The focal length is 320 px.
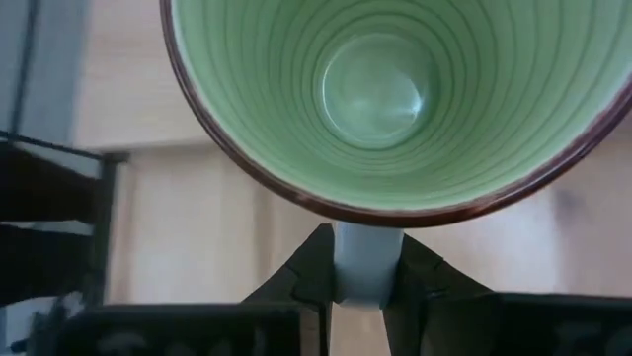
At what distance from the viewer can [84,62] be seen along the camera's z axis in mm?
232

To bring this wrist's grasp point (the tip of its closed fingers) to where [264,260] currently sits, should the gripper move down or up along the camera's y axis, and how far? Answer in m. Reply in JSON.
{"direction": "down", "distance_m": 0.038}

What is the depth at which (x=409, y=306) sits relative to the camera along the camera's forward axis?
0.07 meters

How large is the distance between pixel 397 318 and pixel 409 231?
13.0 centimetres

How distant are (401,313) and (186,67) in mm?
73

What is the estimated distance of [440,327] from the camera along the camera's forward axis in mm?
58

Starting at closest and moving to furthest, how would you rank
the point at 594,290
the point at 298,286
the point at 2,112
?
the point at 298,286 < the point at 594,290 < the point at 2,112

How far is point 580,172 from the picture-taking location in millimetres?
186

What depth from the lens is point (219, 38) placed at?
74mm

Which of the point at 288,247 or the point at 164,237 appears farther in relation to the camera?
the point at 164,237

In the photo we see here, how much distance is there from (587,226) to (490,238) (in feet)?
0.17

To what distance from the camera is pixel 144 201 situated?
0.26 meters

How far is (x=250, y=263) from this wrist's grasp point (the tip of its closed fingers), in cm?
13.9

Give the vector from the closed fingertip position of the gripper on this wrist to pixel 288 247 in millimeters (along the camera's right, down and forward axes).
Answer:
(-30, 29, 113)

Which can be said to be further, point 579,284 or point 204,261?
point 204,261

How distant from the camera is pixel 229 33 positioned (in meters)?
0.08

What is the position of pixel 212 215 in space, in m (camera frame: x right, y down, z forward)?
(-0.079, 0.027, 0.241)

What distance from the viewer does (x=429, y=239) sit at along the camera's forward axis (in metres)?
0.20

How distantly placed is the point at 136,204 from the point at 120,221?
2.0cm

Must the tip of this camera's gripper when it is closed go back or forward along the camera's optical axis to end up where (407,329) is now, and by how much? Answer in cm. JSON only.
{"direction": "back", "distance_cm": 3.5}

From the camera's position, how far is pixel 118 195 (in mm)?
266

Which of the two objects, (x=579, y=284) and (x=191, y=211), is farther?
(x=191, y=211)

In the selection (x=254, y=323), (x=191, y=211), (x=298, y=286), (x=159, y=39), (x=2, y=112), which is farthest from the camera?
(x=2, y=112)

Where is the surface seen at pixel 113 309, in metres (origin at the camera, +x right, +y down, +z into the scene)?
(-0.023, 0.015, 0.036)

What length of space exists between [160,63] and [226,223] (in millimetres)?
121

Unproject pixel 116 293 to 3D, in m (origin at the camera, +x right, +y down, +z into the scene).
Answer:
(-0.161, 0.091, 0.253)

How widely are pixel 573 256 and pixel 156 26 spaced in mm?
303
